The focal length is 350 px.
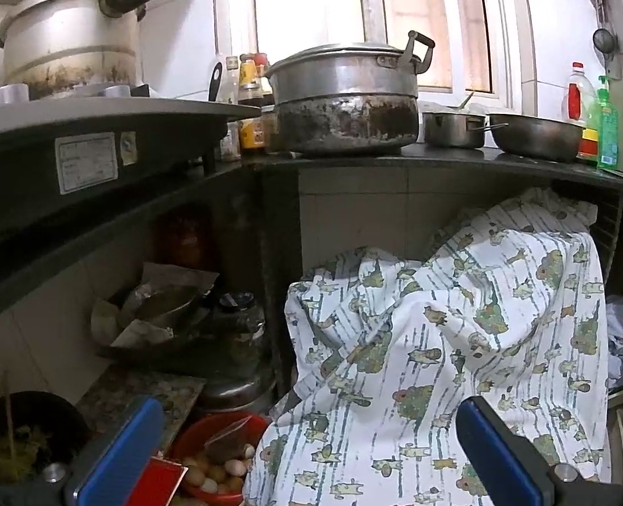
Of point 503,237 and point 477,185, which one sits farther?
point 477,185

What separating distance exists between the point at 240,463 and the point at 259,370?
0.22m

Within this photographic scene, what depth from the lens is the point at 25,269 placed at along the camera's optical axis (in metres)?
0.17

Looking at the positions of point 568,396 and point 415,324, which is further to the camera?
point 568,396

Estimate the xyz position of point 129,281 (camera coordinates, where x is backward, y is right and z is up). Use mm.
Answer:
(-867, -502, -67)

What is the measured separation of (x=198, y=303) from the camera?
712 mm

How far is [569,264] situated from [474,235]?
0.20 metres

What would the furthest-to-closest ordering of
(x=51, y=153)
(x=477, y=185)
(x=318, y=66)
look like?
(x=477, y=185) → (x=318, y=66) → (x=51, y=153)

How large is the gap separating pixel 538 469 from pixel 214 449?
709mm

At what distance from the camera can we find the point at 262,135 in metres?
0.73

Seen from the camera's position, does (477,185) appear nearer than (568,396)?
No

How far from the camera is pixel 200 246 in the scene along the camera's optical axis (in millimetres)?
887

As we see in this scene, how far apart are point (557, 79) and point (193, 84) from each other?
1000 millimetres

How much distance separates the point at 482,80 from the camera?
897 mm

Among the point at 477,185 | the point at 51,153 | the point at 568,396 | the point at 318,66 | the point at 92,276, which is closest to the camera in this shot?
the point at 51,153

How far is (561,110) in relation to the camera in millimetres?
707

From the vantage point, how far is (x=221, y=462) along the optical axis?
650 millimetres

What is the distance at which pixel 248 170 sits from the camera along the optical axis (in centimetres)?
58.0

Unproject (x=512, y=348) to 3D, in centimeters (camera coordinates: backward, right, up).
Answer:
(-48.0, 32.8, -14.5)

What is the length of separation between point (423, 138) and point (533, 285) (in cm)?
46.4

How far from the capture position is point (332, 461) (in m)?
0.50

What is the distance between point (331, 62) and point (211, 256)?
0.59 meters

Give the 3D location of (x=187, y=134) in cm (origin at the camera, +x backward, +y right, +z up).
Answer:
(-37.7, -14.4, 14.4)
